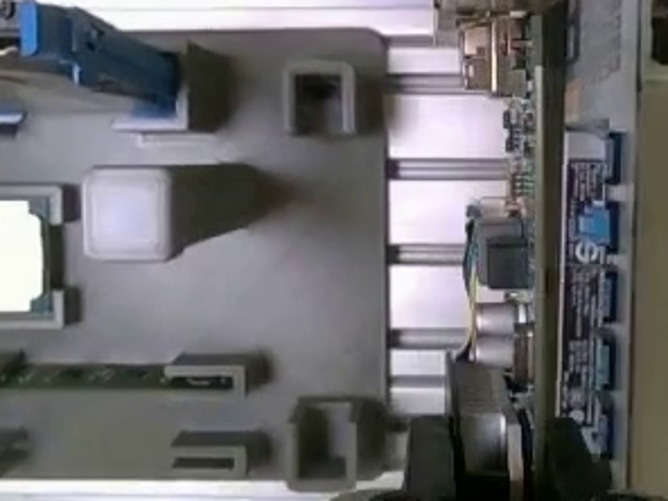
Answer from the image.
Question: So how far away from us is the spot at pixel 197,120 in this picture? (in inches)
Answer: 15.2 inches

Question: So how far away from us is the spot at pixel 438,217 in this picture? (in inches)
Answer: 16.2 inches

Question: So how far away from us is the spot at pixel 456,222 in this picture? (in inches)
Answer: 16.1 inches

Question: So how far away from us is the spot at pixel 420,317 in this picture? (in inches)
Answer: 16.4 inches

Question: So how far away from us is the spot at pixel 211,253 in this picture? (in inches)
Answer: 16.5 inches

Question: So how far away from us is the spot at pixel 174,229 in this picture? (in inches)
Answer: 11.0 inches

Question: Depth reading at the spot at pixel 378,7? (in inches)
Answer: 15.9 inches

